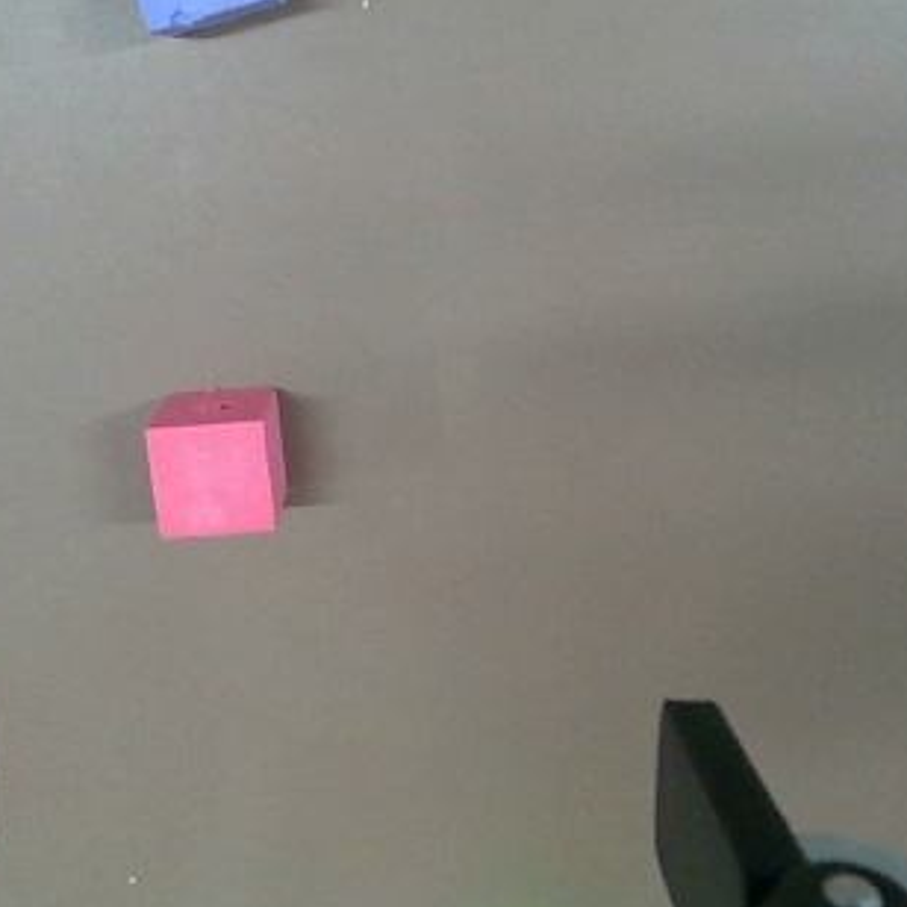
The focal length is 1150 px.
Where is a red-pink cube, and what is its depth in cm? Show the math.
Pixel: (219, 475)
Edges: (210, 393), (221, 534)
Apparent span = sqrt((221 - 210)**2 + (534 - 393)**2) = 141 px
True span ~ 7.4 cm
Depth = focal length * true span / apparent span = 1150 * 7.4 / 141 = 60.4 cm
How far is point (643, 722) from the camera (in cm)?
66.7
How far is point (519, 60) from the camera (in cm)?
58.2
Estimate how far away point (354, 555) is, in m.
0.642
